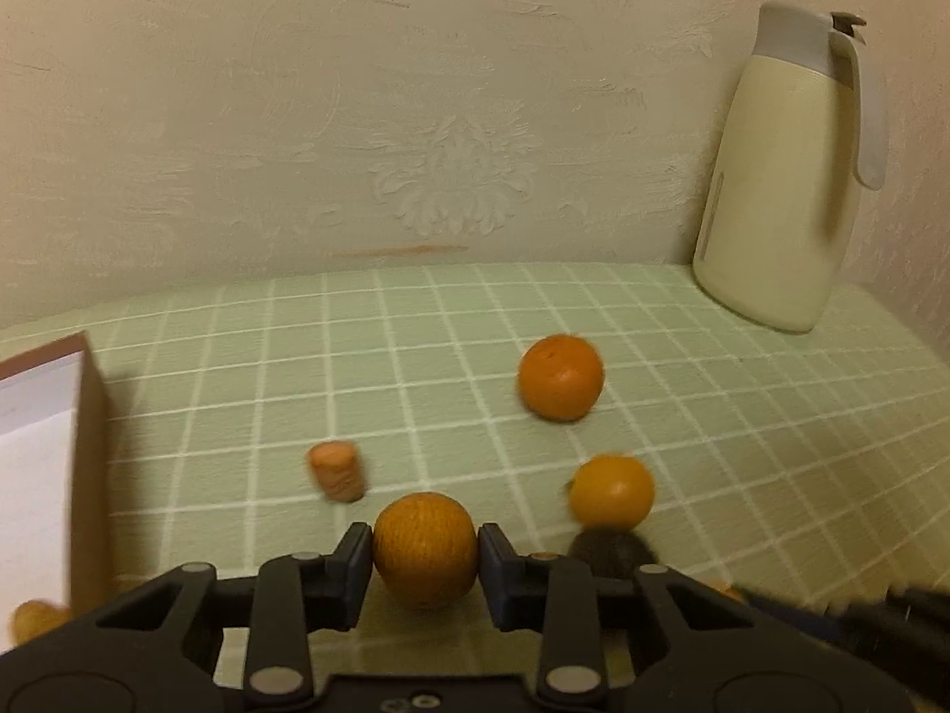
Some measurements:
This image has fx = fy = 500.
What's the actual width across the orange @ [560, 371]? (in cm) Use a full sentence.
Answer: To grasp the orange @ [560, 371], the gripper must open about 4.2 centimetres.
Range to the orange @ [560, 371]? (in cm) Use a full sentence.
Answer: The camera sees the orange @ [560, 371] at a depth of 22.8 centimetres.
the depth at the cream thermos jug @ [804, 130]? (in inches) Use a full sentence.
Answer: Looking through the camera, the cream thermos jug @ [804, 130] is about 9.3 inches away.
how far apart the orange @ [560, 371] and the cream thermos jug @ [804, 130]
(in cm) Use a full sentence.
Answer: The estimated distance from the cream thermos jug @ [804, 130] to the orange @ [560, 371] is 27.4 centimetres.
